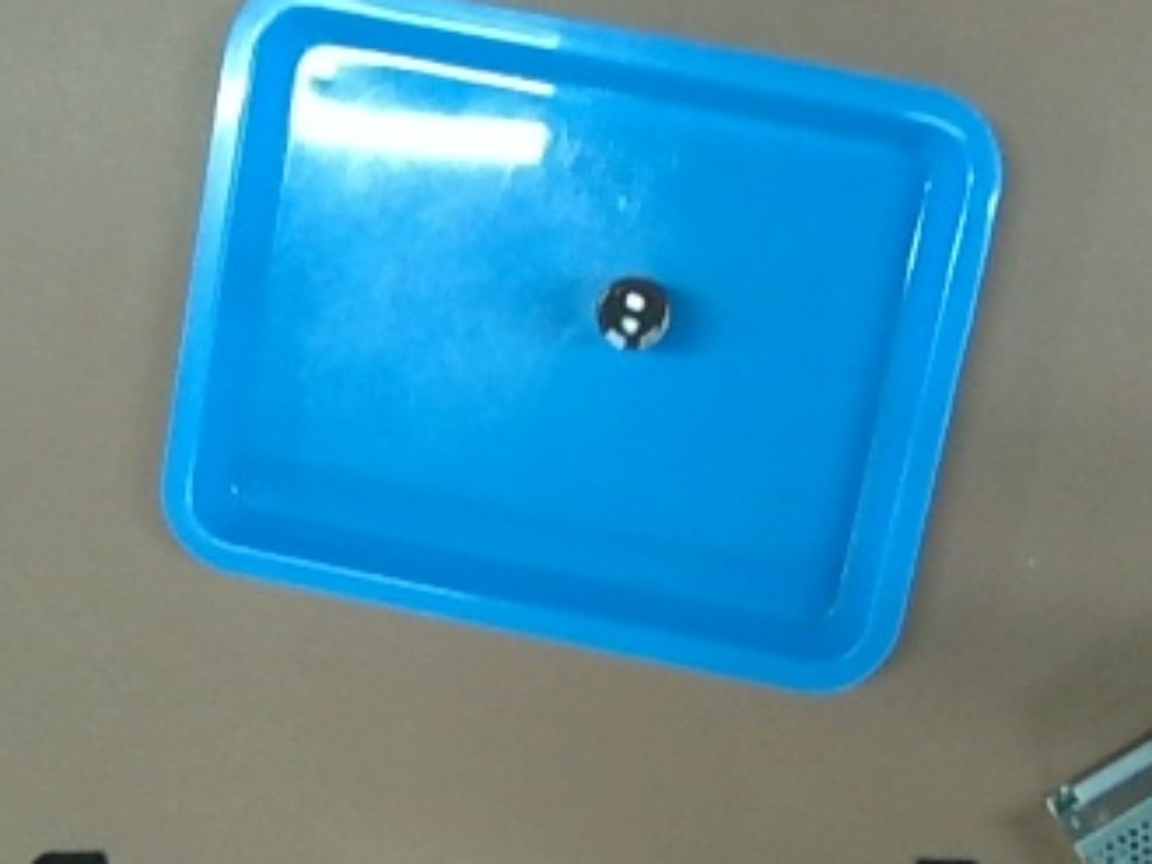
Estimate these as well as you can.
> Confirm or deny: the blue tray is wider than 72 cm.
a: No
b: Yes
a
